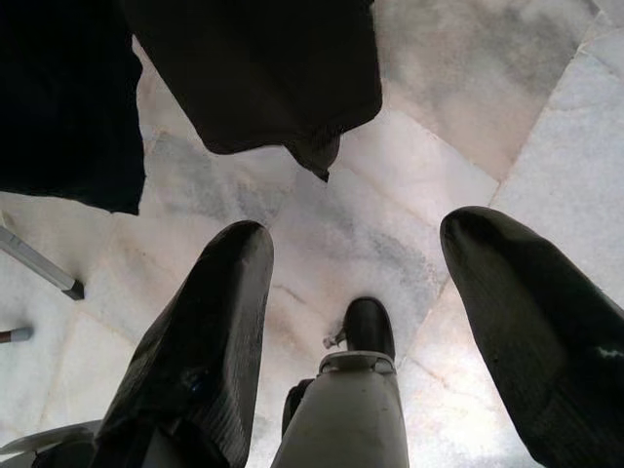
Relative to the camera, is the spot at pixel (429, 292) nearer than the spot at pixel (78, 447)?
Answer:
no
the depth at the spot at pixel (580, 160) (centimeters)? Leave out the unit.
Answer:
58.8
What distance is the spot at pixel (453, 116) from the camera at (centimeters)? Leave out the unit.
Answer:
61.3
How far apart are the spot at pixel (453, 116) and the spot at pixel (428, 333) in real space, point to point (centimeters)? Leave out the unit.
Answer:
34.0
